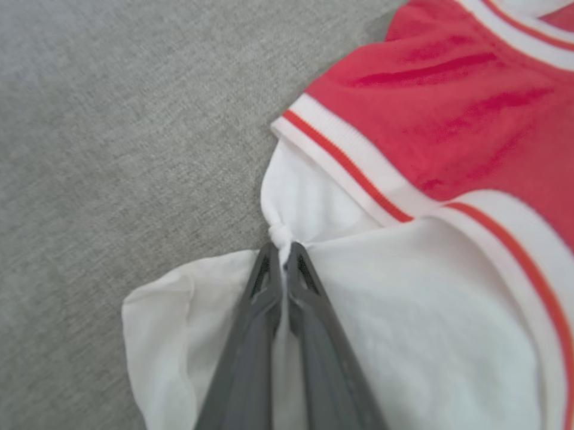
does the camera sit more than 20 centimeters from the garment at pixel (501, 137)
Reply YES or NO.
NO
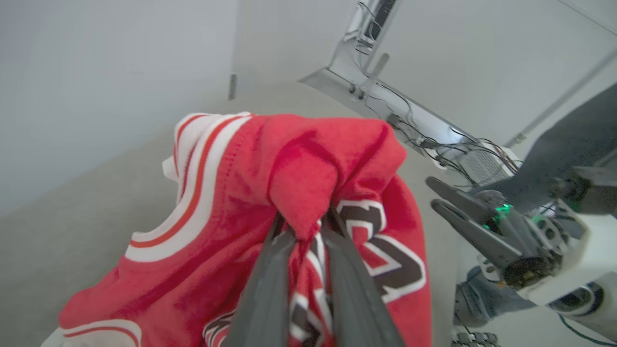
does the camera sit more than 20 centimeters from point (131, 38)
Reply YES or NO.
YES
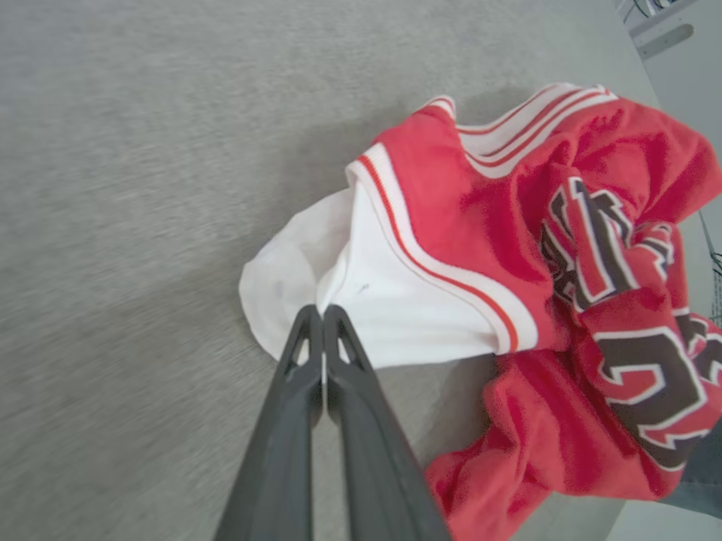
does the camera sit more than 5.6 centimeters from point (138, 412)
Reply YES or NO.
YES
